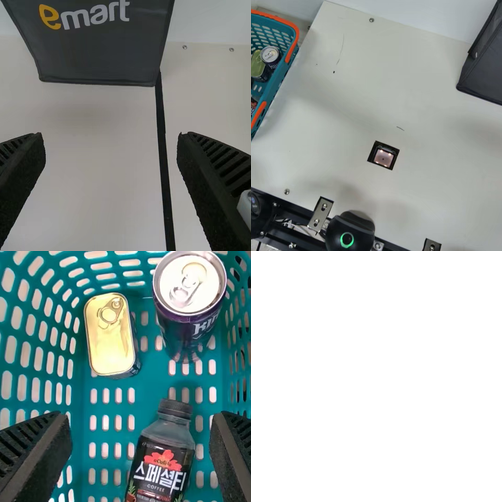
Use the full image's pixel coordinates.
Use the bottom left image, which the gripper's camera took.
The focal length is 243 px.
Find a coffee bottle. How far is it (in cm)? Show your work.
Pixel: (158, 477)
Edges: (130, 469), (188, 482)
Span in pixels = √((188 − 130)² + (482 − 469)²) = 59 px
Actual span ≈ 6.3 cm
Distance = focal length × actual span / span in pixels = 243 × 6.3 / 59 = 25.9 cm
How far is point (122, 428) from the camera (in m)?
0.332
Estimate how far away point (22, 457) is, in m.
0.084
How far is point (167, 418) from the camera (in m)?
0.274
